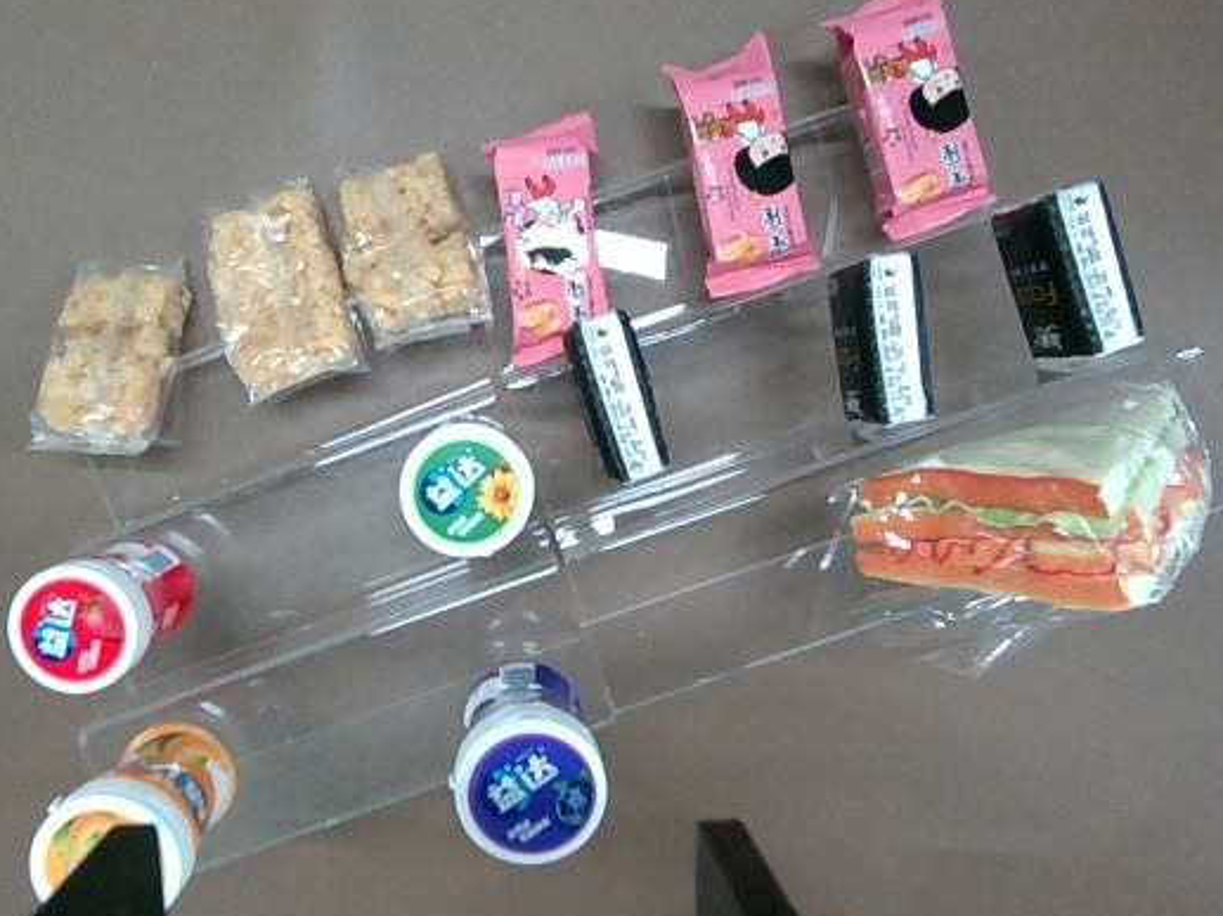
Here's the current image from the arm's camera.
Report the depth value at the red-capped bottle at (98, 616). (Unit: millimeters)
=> 379 mm
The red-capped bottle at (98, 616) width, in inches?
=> 2.0 in
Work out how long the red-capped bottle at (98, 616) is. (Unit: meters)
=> 0.092 m
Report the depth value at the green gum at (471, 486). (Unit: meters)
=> 0.375 m
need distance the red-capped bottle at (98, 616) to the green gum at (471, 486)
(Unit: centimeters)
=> 16.5 cm
